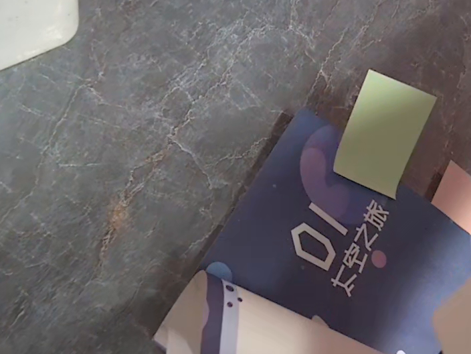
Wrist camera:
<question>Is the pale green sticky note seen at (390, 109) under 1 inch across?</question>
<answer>Nope</answer>
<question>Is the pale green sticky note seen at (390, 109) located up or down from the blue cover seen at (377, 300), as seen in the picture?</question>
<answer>up</answer>
